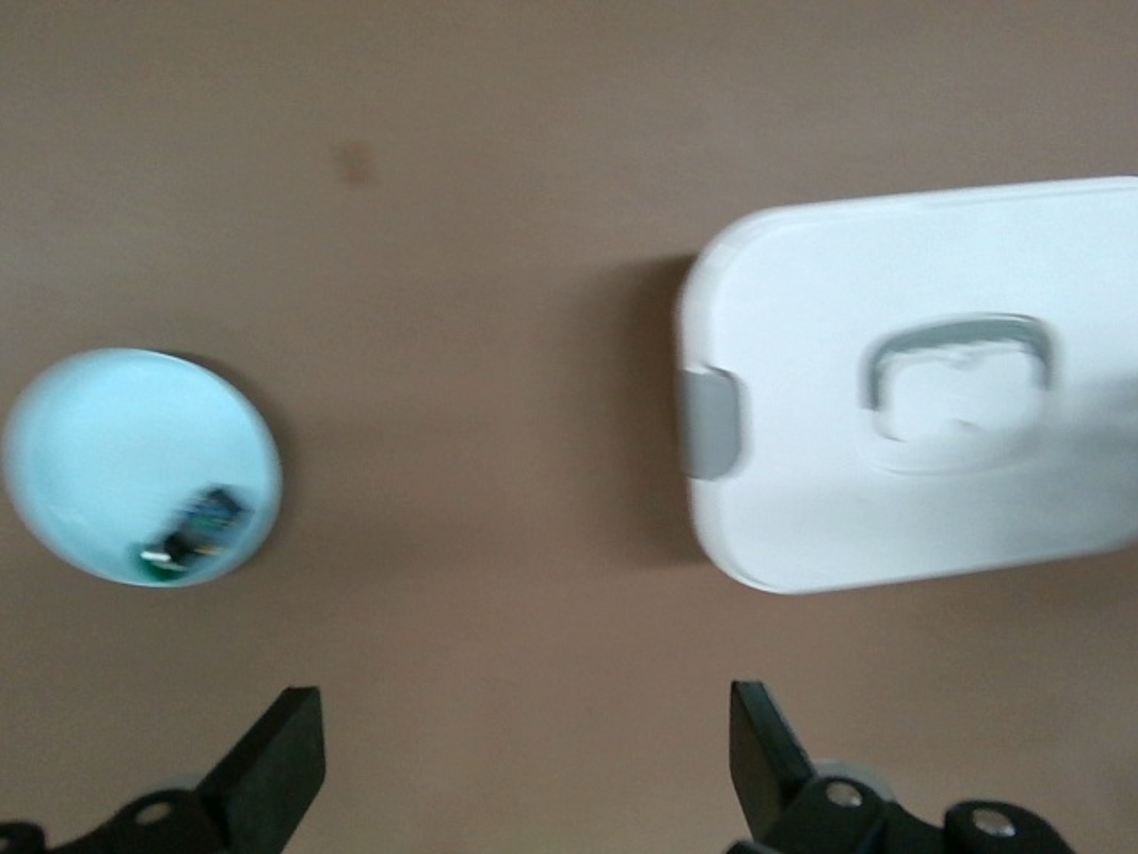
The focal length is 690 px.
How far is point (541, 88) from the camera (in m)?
0.499
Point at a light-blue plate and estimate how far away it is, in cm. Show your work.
Pixel: (120, 435)
Opposite edges: (131, 582), (154, 352)
Size in pixels = √((154 − 131)² + (582 − 352)²) = 231 px
Real size ≈ 18.2 cm
Depth = focal length × real size ÷ size in pixels = 690 × 18.2 ÷ 231 = 54.4 cm
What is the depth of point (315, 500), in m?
0.552
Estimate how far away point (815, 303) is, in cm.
39.9
